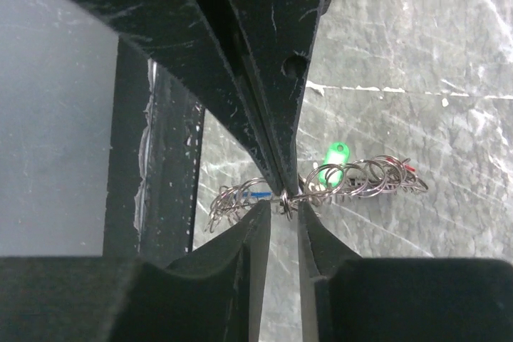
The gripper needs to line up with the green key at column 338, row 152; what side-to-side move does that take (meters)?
0.051 meters to the right to line up with the green key at column 338, row 152.

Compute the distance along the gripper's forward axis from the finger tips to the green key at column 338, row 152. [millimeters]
Roughly 140 millimeters ahead of the tips.

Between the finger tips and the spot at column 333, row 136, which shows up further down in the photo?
In the photo, the finger tips appear further down.

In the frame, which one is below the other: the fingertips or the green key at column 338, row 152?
The fingertips appear below the green key at column 338, row 152 in the frame.

